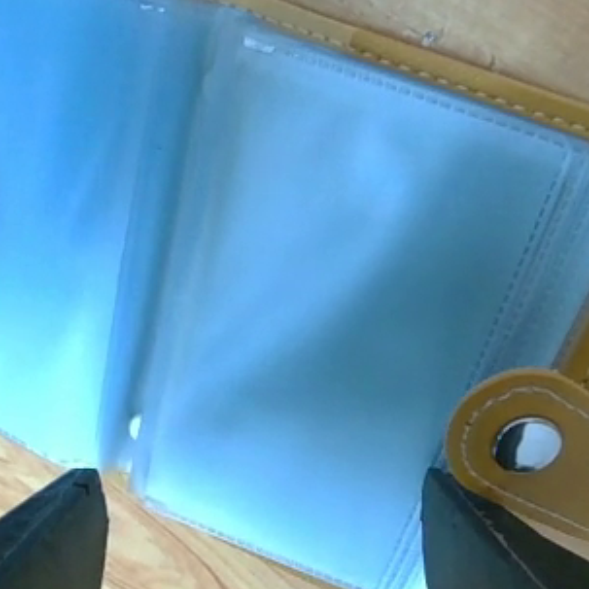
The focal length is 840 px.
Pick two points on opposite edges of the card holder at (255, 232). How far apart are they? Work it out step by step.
True size ~ 9.9 cm
Edge pixels: (152, 504), (317, 18)
Size in the image = sqrt((317 - 152)**2 + (504 - 18)**2) = 513 px
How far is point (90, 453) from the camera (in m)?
0.181
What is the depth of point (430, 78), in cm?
12.9
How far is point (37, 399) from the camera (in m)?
0.180
